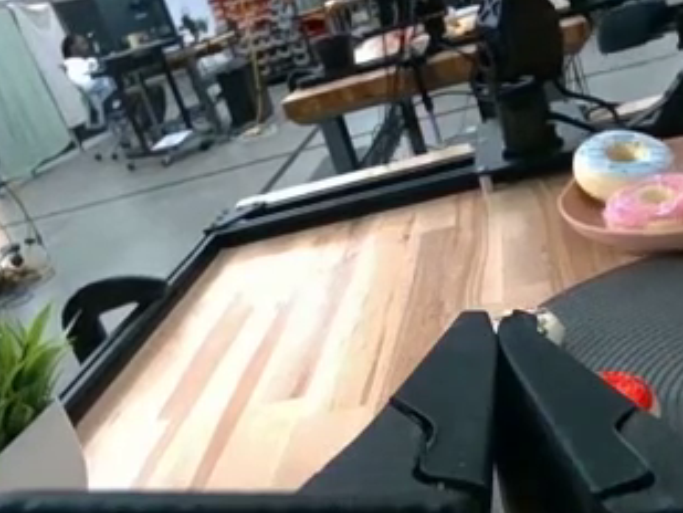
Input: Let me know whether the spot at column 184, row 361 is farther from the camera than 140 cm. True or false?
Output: False
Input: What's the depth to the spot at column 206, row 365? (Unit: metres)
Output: 0.587 m
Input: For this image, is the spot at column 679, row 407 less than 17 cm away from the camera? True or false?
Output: False
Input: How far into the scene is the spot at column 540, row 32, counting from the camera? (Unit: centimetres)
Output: 67.5 cm
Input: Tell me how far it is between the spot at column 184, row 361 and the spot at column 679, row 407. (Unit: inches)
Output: 15.7 in
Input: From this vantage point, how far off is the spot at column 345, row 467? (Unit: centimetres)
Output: 6.2 cm
